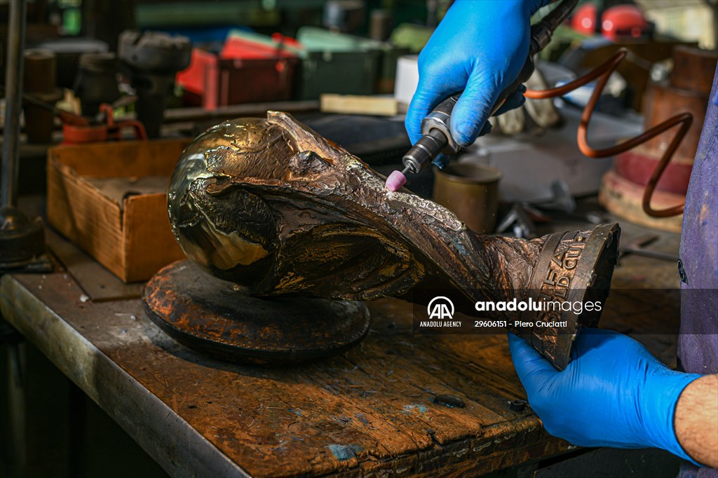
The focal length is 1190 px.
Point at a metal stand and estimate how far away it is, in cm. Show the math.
Location: (249, 320)
Opposite edges: (142, 301), (362, 337)
Size in pixels = √((362 - 142)² + (337 - 301)²) = 223 px
Actual size ≈ 18.5 cm
Distance = focal length · actual size / size in pixels = 1190 · 18.5 / 223 = 98.7 cm
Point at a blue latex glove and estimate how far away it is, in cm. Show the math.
Location: (604, 392)
Opposite edges: (514, 364), (674, 413)
Size in pixels = √((674 - 514)² + (413 - 364)²) = 167 px
Actual size ≈ 12.7 cm
Distance = focal length · actual size / size in pixels = 1190 · 12.7 / 167 = 90.5 cm
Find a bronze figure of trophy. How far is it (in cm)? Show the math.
Location: (341, 251)
Opposite edges: (172, 227), (606, 284)
Size in pixels = √((606 - 172)² + (284 - 227)²) = 438 px
Actual size ≈ 35.1 cm
Distance = focal length · actual size / size in pixels = 1190 · 35.1 / 438 = 95.4 cm
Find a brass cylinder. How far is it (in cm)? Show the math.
Location: (470, 193)
Opposite edges: (445, 167), (496, 228)
Size in pixels = √((496 - 445)² + (228 - 167)²) = 80 px
Actual size ≈ 8.5 cm
Distance = focal length · actual size / size in pixels = 1190 · 8.5 / 80 = 126.4 cm
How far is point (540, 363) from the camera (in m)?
0.948
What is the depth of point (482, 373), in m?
1.028
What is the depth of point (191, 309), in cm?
99.1
